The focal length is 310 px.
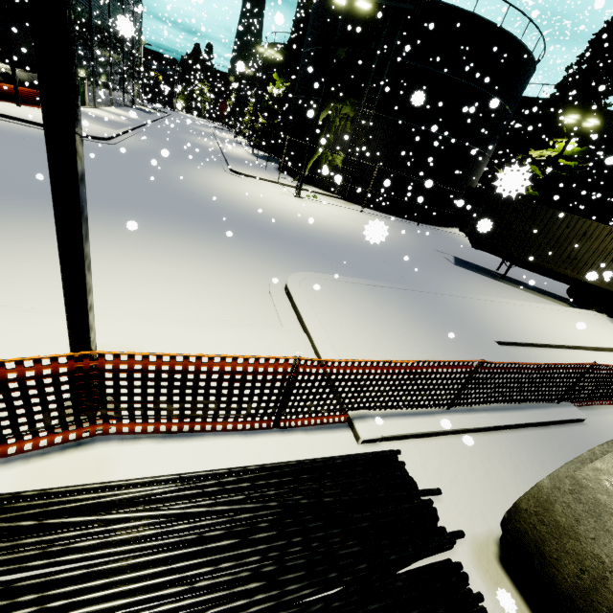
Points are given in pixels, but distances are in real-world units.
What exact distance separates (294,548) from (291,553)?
44 millimetres

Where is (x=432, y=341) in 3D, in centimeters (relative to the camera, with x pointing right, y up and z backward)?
(294, -82, -716)

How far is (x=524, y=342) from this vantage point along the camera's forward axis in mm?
9094

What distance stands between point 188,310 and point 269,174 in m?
20.7

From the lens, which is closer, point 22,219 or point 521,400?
point 521,400

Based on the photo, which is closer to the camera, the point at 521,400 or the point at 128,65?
the point at 521,400

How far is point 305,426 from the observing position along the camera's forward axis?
419 cm

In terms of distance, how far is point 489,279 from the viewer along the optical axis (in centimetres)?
1521

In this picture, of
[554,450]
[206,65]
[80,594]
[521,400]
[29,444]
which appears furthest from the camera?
[206,65]

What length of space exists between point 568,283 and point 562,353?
7.71 m

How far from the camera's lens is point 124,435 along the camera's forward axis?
11.3ft

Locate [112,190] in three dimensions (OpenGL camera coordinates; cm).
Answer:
(-706, 424, -1116)

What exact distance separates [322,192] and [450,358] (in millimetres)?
19295

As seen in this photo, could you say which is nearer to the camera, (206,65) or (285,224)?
(285,224)

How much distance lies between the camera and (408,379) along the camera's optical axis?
434 cm

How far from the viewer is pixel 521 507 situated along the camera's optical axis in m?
2.99

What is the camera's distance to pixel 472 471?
4355 mm

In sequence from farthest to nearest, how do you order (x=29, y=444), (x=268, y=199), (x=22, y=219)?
(x=268, y=199)
(x=22, y=219)
(x=29, y=444)

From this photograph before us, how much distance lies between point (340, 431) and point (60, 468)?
3.17 metres

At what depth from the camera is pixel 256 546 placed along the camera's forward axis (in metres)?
2.74

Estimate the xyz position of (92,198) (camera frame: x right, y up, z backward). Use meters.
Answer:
(-6.89, 3.47, -9.87)

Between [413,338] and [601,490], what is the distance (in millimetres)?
4539

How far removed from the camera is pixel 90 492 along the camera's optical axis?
2.85 meters
